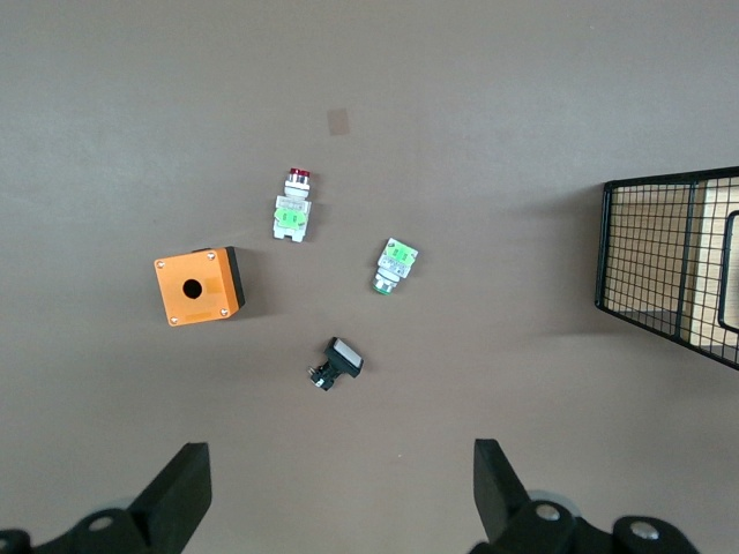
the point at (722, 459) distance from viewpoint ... 603 millimeters
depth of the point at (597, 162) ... 536 millimeters
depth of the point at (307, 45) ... 512 millimeters
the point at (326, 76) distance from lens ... 518 millimeters
